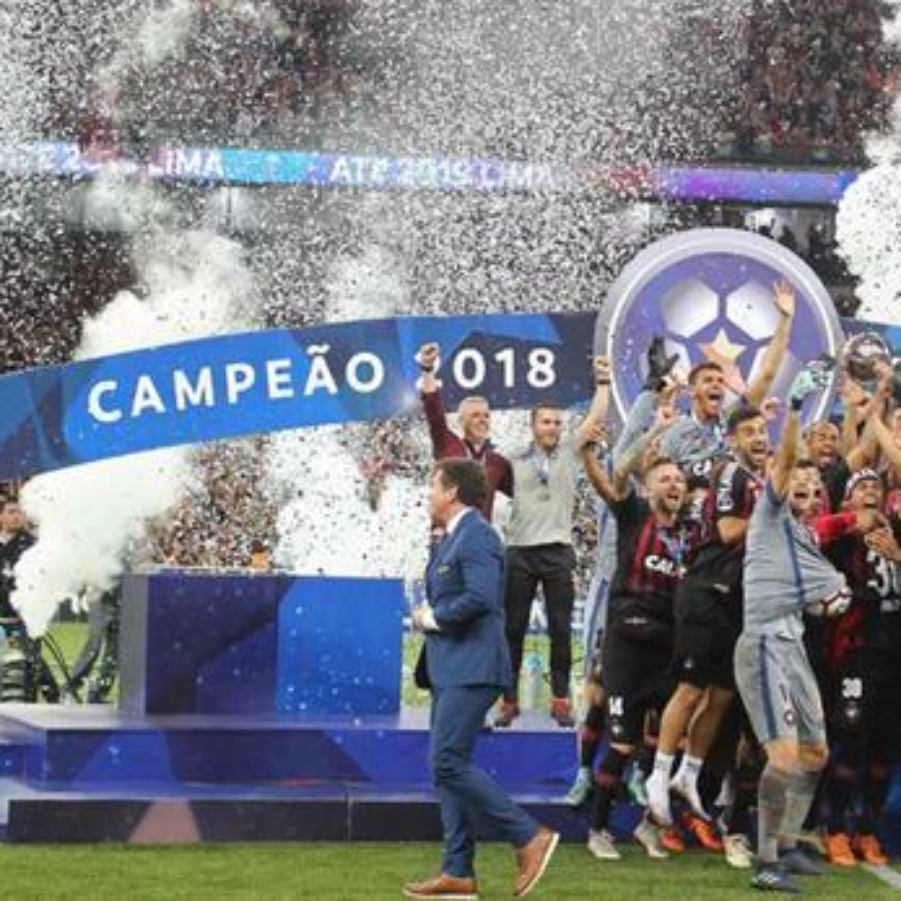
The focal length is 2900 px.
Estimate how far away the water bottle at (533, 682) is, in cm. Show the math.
Edge pixels: (533, 652), (535, 706)
Physical span ≈ 32.6 cm
Span in pixels = sqrt((535 - 533)^2 + (706 - 652)^2) = 54 px
Distance = focal length * physical span / span in pixels = 2900 * 32.6 / 54 = 1750.7 cm
